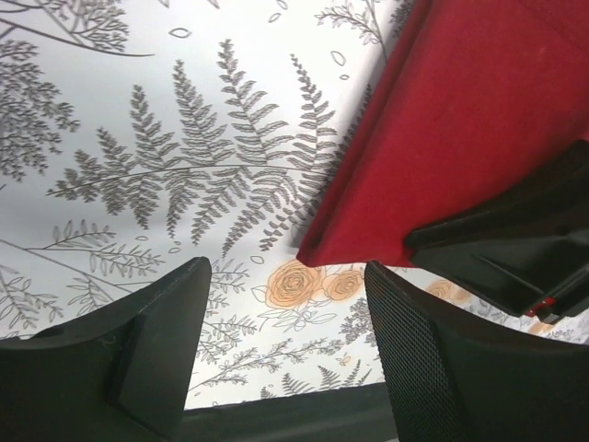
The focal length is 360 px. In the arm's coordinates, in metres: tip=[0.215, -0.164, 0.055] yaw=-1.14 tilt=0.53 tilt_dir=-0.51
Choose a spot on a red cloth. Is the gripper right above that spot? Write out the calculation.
Red cloth: pixel (481, 94)
Spot straight below the gripper: (247, 217)
Error right in the image ≈ 0.123 m
Error up in the image ≈ 0.052 m
Image right, in the arm's axes = (cos(yaw), sin(yaw)) = (cos(-1.14), sin(-1.14)) = (0.418, -0.909)
Image up, in the arm's axes = (-sin(yaw), cos(yaw)) = (0.909, 0.418)
Move = error right × image right + error up × image up = 0.123 × (0.418, -0.909) + 0.052 × (0.909, 0.418) = (0.099, -0.090) m
Target = tip + move = (0.215, -0.164) + (0.099, -0.090) = (0.314, -0.254) m
Length of the move = √(0.099² + (-0.090)²) = 0.134 m
Lined up (within 0.02 m)? 0.134 ≥ 0.02, so no
